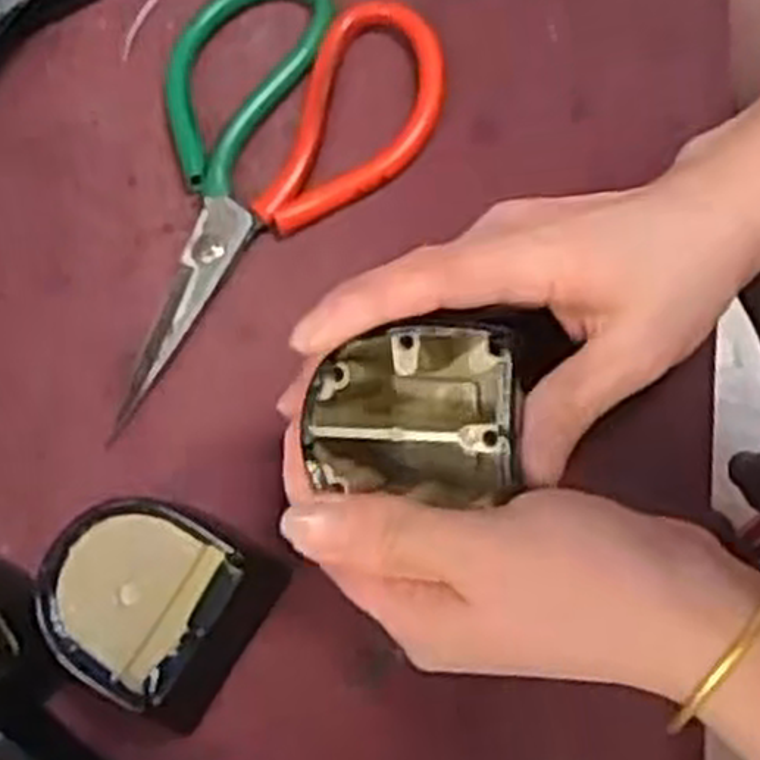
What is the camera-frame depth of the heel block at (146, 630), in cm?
37.5
